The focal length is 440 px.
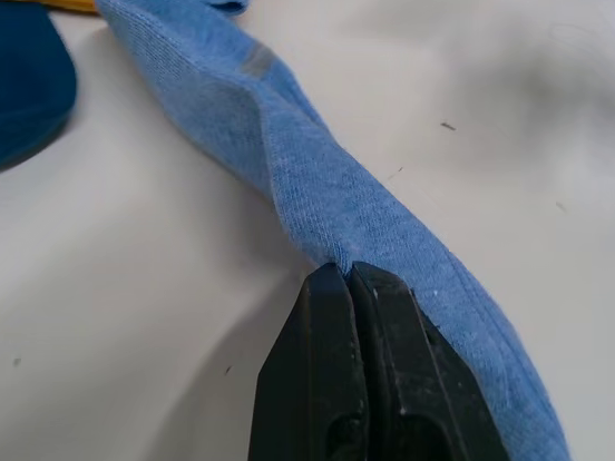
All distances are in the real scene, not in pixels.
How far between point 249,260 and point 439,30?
0.198 m

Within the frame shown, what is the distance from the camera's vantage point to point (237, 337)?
0.114 m

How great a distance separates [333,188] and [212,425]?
6.4 cm

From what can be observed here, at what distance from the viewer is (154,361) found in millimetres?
105

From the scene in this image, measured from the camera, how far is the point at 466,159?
0.624 feet

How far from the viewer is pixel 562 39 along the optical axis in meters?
0.314

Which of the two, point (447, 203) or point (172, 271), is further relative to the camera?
point (447, 203)

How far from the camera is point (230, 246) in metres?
0.128

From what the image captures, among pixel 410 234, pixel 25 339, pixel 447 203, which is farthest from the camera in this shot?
pixel 447 203

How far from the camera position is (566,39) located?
317 millimetres

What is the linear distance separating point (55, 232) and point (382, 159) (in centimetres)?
11.4

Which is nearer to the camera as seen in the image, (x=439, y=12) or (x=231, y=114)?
(x=231, y=114)

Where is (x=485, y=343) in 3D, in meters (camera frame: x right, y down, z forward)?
(0.044, 0.028, 0.108)

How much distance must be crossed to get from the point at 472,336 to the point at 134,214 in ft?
0.319

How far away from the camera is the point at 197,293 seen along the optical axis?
11.7 cm

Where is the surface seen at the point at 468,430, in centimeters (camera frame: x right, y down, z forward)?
(2.1, 2.6, 5.7)

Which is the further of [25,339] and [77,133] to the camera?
[77,133]

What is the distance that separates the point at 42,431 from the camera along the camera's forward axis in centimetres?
9.0

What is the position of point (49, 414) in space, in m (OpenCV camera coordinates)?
(-0.055, 0.039, 0.092)

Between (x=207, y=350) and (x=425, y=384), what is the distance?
65 millimetres

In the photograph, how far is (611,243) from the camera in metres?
0.194

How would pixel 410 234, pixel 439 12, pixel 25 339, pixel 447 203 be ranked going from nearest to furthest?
pixel 25 339
pixel 410 234
pixel 447 203
pixel 439 12
